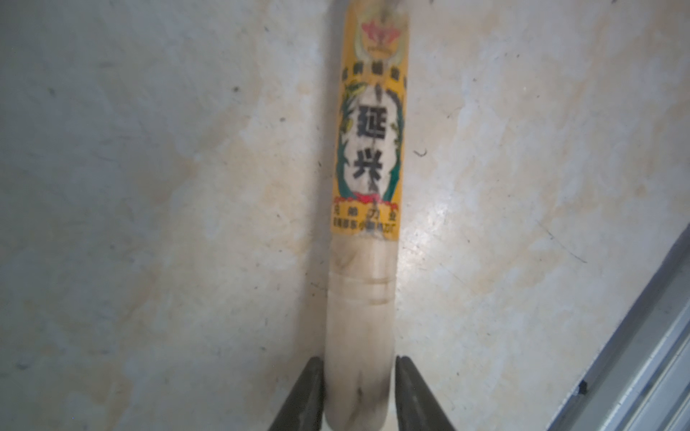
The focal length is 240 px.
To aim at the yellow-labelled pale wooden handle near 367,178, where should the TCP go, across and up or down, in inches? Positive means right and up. [0.2, 2.7]
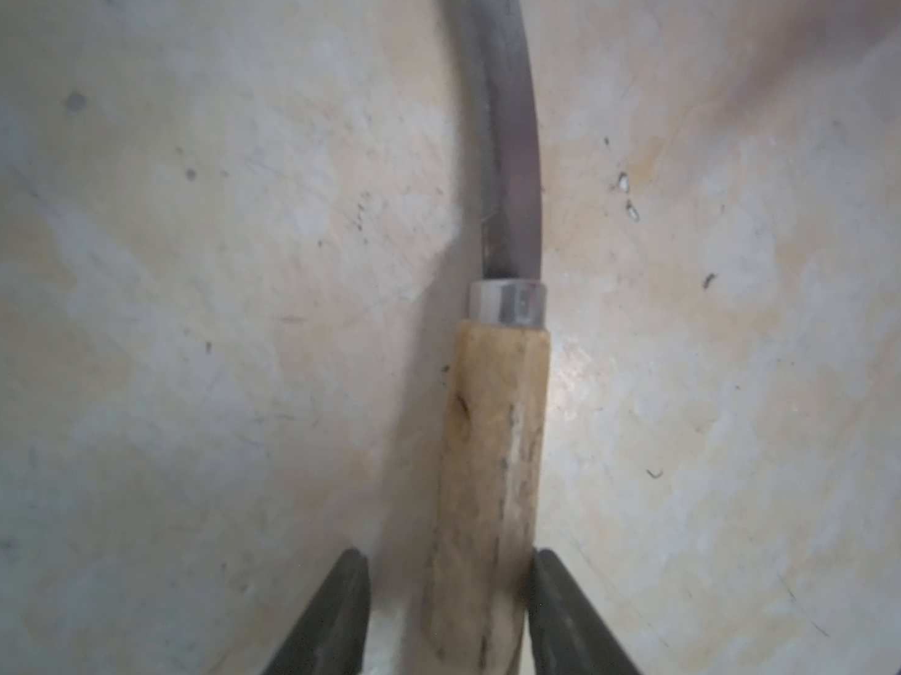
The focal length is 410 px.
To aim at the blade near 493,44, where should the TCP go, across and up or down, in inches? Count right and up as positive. [0.5, 3.9]
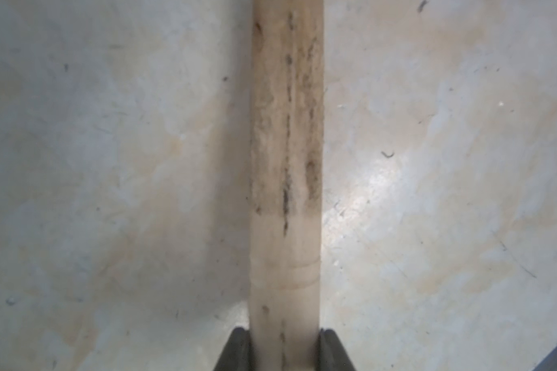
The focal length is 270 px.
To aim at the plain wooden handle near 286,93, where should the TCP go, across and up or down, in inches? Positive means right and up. [0.1, 3.0]
